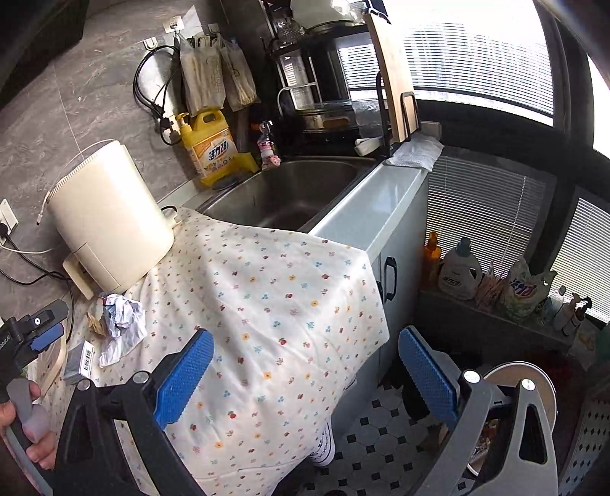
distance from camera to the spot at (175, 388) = 7 cm
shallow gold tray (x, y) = not visible
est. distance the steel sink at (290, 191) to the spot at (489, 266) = 75 cm
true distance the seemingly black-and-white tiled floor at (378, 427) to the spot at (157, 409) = 107 cm
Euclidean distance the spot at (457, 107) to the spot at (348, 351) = 68 cm
